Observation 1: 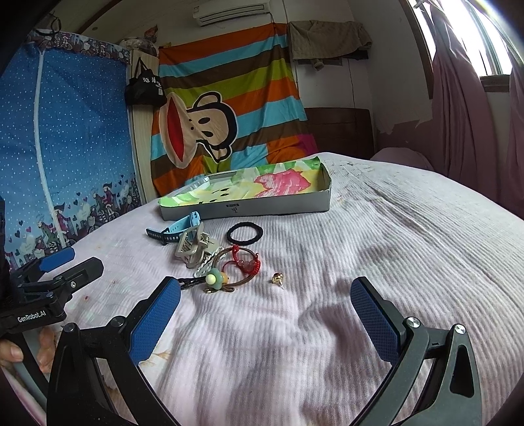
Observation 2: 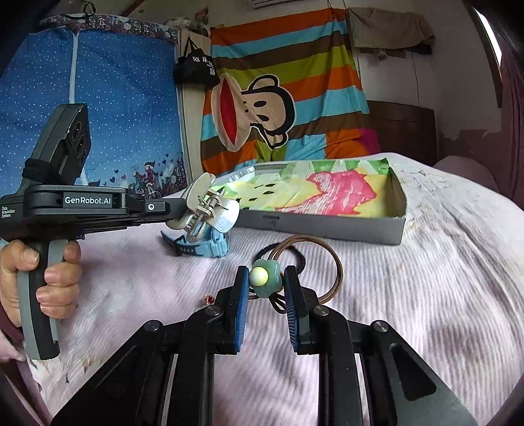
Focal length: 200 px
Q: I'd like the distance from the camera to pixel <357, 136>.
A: Pixel <357, 136> appears at a camera distance of 1.22m.
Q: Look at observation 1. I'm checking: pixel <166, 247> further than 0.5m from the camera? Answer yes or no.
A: no
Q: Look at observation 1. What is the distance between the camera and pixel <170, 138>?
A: Pixel <170, 138> lies at roughly 1.39m from the camera.
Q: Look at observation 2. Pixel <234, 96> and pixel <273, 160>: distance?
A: Going straight from pixel <234, 96> to pixel <273, 160> covers 0.63m.
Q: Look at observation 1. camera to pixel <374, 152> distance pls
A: From the lens, pixel <374, 152> is about 1.59m away.
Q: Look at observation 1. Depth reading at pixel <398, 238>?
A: The estimated depth of pixel <398, 238> from the camera is 0.20m.
